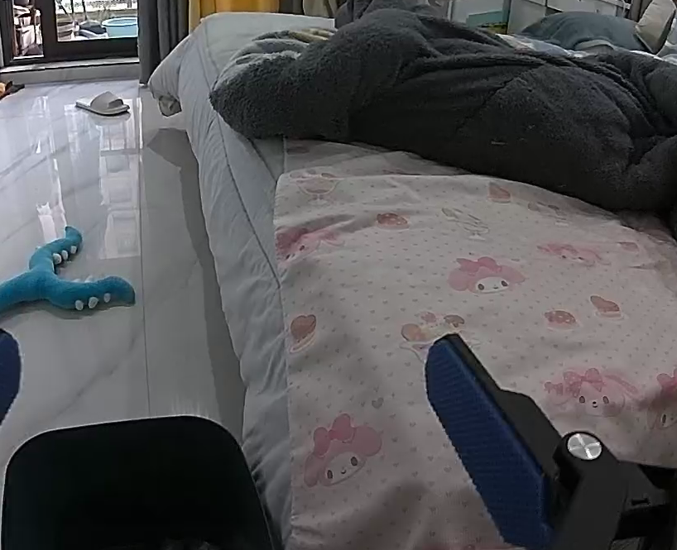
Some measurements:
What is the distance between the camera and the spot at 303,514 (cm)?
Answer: Approx. 34.3 centimetres.
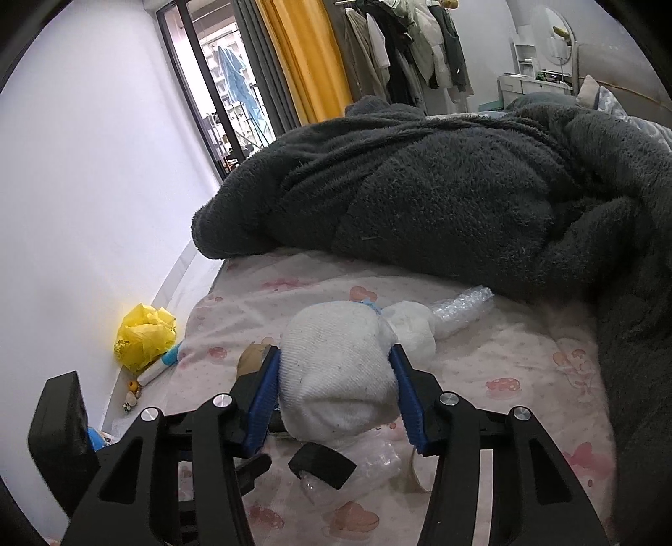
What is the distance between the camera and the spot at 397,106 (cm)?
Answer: Approx. 61.9 centimetres.
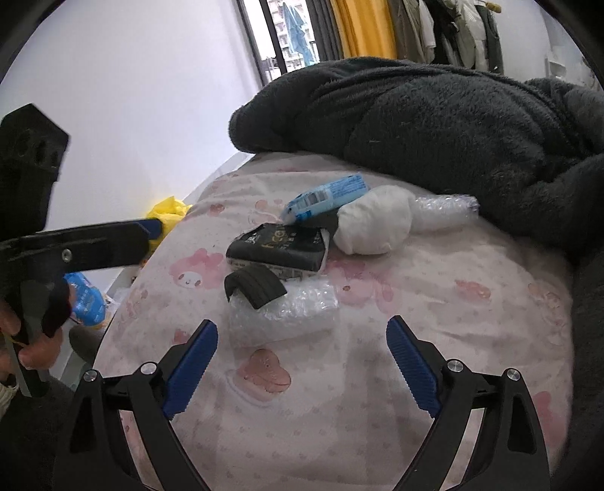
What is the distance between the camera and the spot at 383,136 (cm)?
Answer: Approx. 23.7 centimetres.
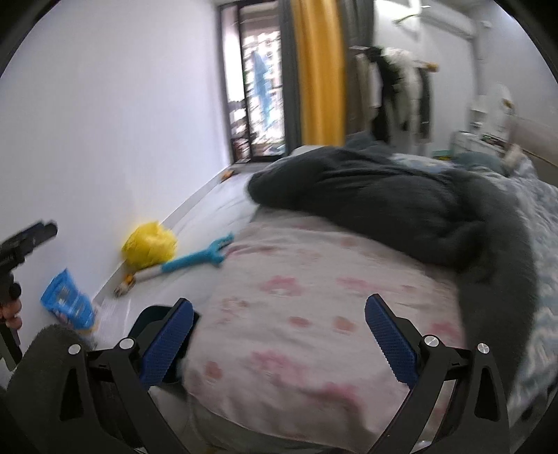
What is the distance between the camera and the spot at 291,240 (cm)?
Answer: Approx. 45.5 centimetres.
